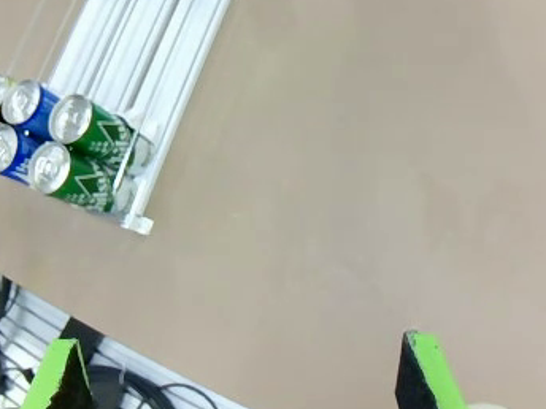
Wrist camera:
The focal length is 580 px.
Q1. is the camera less than 90 centimeters away from pixel (202, 84)
Write 1 for yes and 0 for no.
A1. 1

Q2. is the camera less than 30 centimeters away from pixel (69, 305)
Write 1 for yes and 0 for no.
A2. 0

Q3. is the camera less than 80 centimeters away from pixel (218, 213)
Write 1 for yes and 0 for no.
A3. 1

Q4. is the camera less than 35 centimeters away from pixel (288, 78)
Write 1 for yes and 0 for no.
A4. 0

Q5. is the camera less than 20 centimeters away from pixel (524, 341)
Write 1 for yes and 0 for no.
A5. 0

